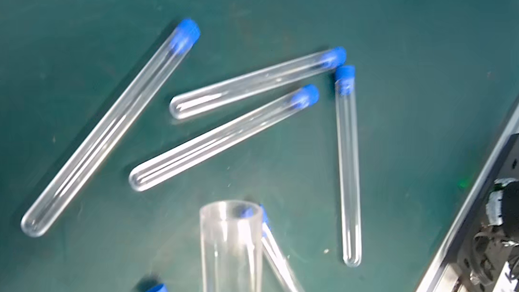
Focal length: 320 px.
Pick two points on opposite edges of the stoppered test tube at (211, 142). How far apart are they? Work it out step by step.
Real span ≈ 15.9 cm
Edge pixels: (130, 183), (317, 90)
Apparent span = sqrt((317 - 130)^2 + (183 - 90)^2) = 209 px
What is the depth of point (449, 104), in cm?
34.3
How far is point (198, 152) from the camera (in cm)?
22.1
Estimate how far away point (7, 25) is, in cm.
17.9
